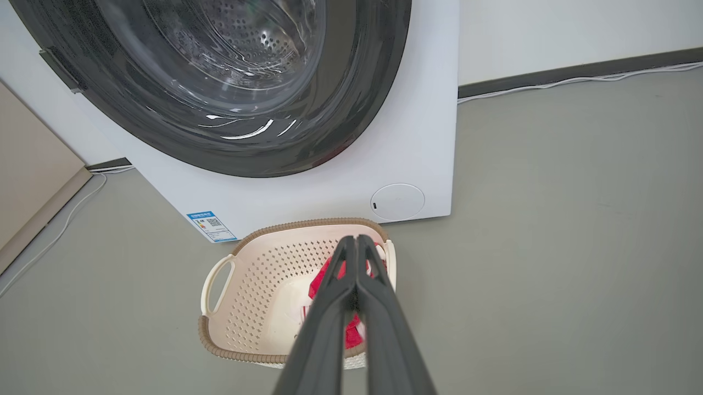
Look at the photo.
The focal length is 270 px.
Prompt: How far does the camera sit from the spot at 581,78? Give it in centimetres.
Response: 82.3

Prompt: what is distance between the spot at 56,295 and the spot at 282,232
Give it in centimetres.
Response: 83.0

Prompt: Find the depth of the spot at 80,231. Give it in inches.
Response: 38.2

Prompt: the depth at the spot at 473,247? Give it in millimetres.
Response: 552

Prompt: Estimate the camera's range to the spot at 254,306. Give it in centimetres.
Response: 51.2

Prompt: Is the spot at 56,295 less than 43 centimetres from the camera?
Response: No.

